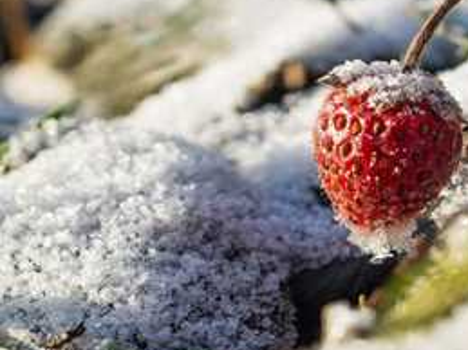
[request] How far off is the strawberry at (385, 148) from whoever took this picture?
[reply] 29.6 centimeters
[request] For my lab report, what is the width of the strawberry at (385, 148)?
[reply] 2.0 centimeters
